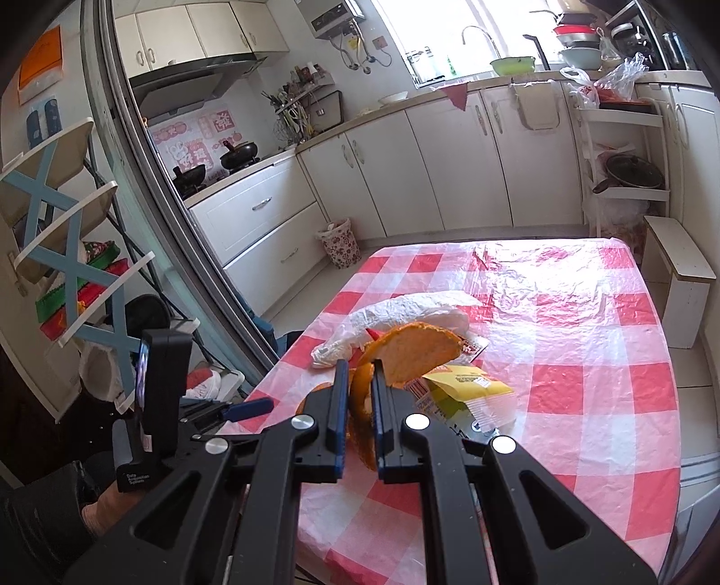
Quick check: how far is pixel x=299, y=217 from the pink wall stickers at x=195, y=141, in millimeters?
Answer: 963 mm
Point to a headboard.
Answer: not in the image
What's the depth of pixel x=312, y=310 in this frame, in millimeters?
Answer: 1388 mm
